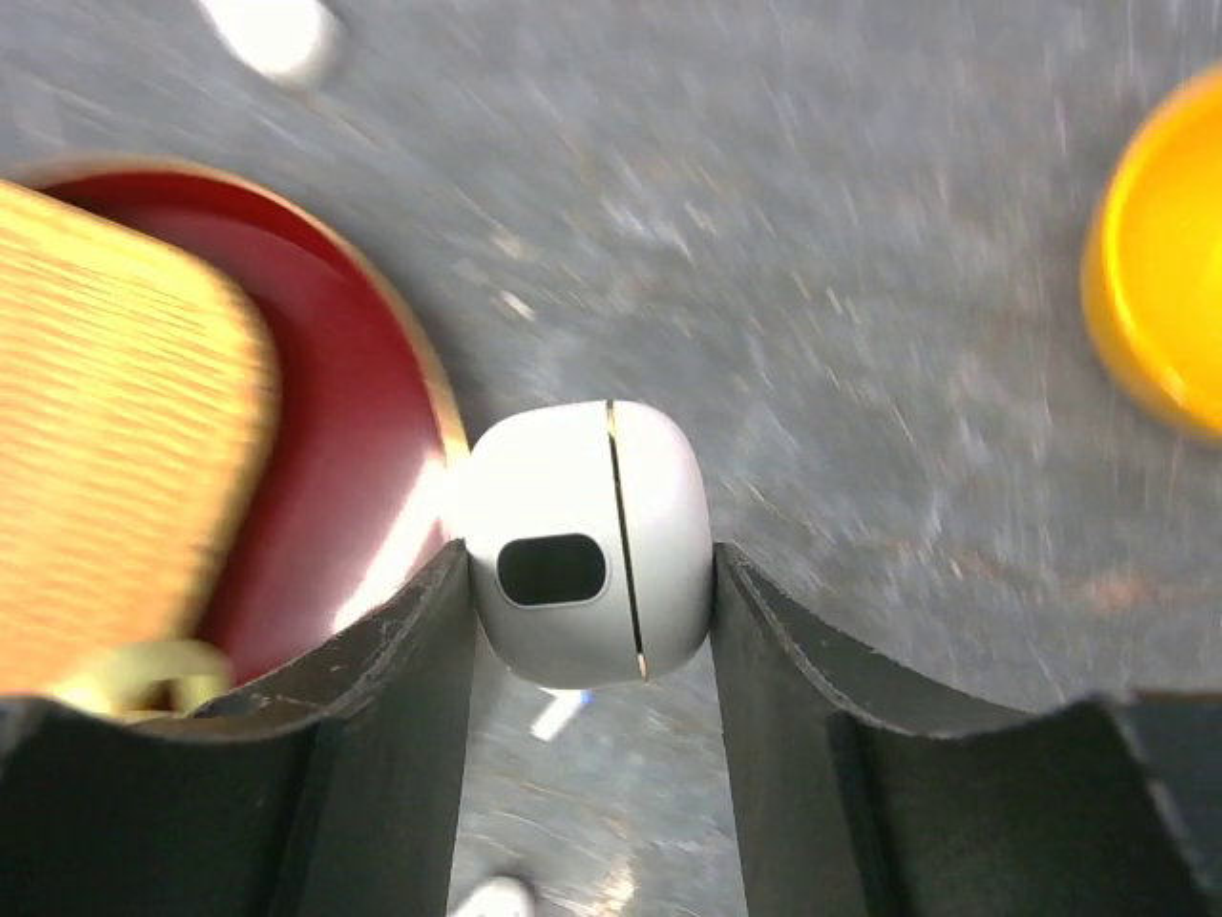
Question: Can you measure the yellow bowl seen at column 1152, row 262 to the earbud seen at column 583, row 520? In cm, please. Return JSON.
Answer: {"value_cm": 22.8}

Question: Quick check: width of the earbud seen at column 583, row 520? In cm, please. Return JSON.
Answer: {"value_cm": 4.3}

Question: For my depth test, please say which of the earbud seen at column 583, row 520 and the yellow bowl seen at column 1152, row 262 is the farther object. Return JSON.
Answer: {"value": "yellow bowl"}

